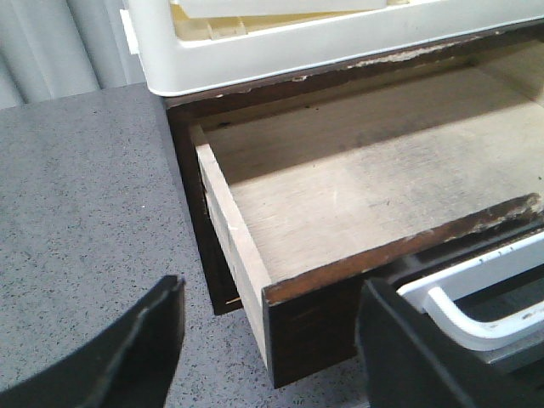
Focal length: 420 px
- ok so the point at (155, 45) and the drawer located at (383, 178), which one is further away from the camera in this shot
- The drawer located at (383, 178) is deeper.
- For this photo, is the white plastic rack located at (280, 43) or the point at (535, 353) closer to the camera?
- The white plastic rack located at (280, 43) is nearer.
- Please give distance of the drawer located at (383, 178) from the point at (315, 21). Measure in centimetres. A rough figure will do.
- Somewhere around 12 cm.
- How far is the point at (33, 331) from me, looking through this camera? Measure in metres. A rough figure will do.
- I'd estimate 0.37 m.
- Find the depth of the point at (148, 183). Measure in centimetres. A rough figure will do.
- I'd estimate 52 cm.
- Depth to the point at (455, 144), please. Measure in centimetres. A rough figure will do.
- Close to 34 cm.
